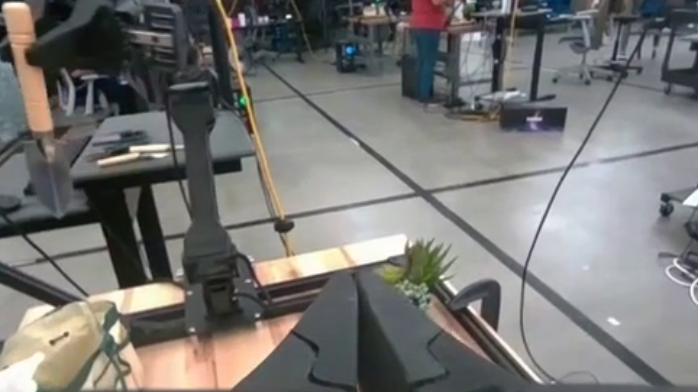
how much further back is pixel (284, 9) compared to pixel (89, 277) 4.49 m
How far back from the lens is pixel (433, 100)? 5.63 m
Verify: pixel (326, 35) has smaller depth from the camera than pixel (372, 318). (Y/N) N
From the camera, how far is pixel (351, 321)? 0.08 m
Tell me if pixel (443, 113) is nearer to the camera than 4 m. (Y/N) N
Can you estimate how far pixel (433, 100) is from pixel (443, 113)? 0.46 m
